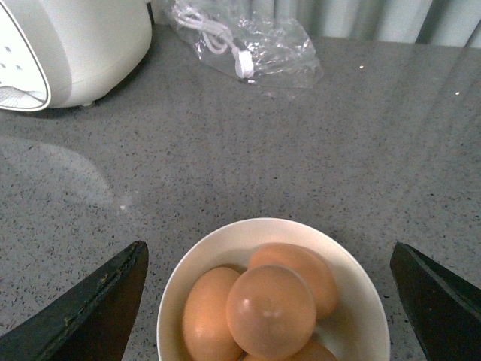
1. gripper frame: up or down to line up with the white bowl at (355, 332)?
down
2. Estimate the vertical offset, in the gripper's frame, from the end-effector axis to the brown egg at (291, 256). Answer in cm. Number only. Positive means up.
-5.7
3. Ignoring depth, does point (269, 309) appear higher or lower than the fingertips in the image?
lower
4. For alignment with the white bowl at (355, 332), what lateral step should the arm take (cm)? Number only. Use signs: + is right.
5.6
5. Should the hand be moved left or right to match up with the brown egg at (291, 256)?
right
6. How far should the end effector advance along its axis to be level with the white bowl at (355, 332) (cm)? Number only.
2.7
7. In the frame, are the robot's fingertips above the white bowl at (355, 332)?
yes
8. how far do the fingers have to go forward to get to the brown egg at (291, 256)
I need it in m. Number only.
0.058
